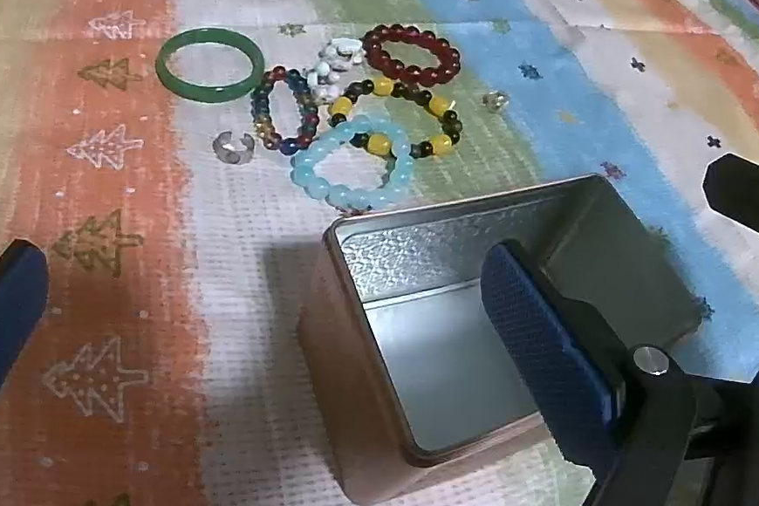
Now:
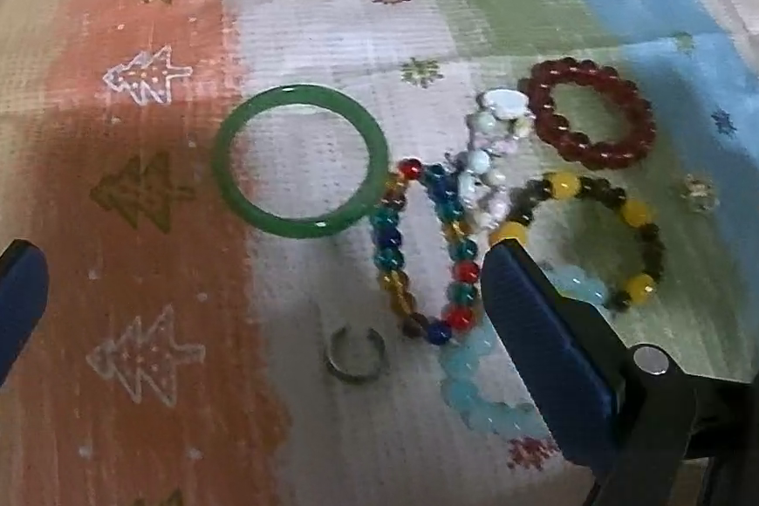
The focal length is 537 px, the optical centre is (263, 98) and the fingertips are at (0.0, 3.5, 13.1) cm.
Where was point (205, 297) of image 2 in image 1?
[145, 119]
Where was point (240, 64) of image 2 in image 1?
[175, 20]
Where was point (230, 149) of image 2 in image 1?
[166, 58]
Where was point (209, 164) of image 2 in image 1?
[153, 66]
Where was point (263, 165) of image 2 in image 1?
[186, 66]
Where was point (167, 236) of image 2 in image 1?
[124, 93]
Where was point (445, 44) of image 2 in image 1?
[310, 17]
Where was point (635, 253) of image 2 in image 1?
[437, 126]
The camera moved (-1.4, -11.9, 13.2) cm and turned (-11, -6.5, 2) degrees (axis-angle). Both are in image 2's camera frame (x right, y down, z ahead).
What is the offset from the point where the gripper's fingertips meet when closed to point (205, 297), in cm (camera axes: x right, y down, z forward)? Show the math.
Same point in image 1: (145, 119)
Lens distortion: small
With the camera's turn undone = (145, 119) rotated by (11, 6.5, -2) degrees = (206, 19)
Parallax in y = 19 - 297 = -278 px
Pixels from centre = 19 - 98 = -79 px
Depth = (focal length * move down - pixels from centre * move ahead) / parallax = (537 * (-11.9) - (-79) * 13.2) / (-278) = (-6390.3 - (-1042.8)) / (-278) = -5347.5 / (-278) = 19.2 cm
Right of the camera ≈ -2.2 cm
Down from the camera ≈ 7.5 cm
From the fingertips = (right, down, depth) - fingertips = (-2.2, 7.5, 19.2) - (0.0, 3.5, 13.1) = (-2.2, 4.0, 6.1) cm
If I closed now, would that point be between the fingertips? no
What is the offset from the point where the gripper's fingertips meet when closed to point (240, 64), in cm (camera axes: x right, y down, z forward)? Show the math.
Same point in image 1: (175, 20)
Lens distortion: small
With the camera's turn undone = (175, 20) rotated by (11, 6.5, -2) degrees = (230, -86)
Parallax in y = -86 - 64 = -150 px
Pixels from centre = -86 - 98 = -184 px
Depth = (focal length * move down - pixels from centre * move ahead) / parallax = (537 * (-11.9) - (-184) * 13.2) / (-150) = (-6390.3 - (-2428.8)) / (-150) = -3961.5 / (-150) = 26.4 cm
Right of the camera = (x - centre x) * depth / focal length = (240 - 263) * 26.4 / 537 = -1.1 cm
Down from the camera = (y - centre y) * depth / focal length = (64 - 98) * 26.4 / 537 = -1.7 cm
From the fingertips = (right, down, depth) - fingertips = (-1.1, -1.7, 26.4) - (0.0, 3.5, 13.1) = (-1.1, -5.2, 13.3) cm
If I closed now, would that point be between the fingertips? no
